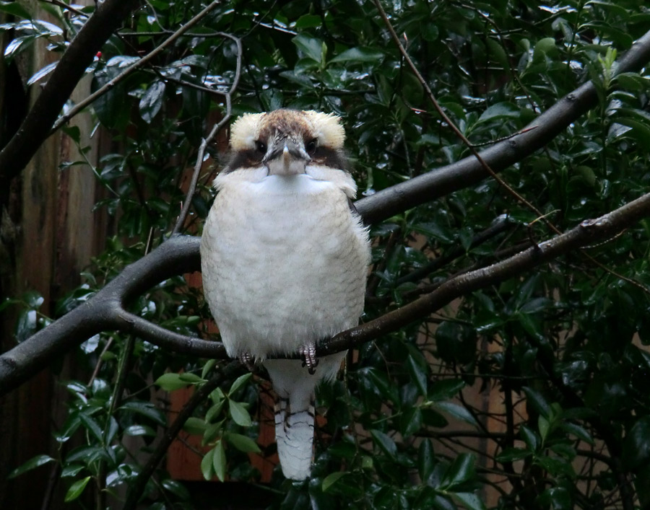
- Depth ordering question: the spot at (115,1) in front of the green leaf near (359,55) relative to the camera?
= yes
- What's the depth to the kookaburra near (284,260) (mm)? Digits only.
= 1096
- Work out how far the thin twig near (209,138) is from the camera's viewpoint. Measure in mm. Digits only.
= 1135
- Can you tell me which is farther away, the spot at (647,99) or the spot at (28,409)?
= spot at (28,409)
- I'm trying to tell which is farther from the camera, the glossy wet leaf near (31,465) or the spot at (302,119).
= glossy wet leaf near (31,465)
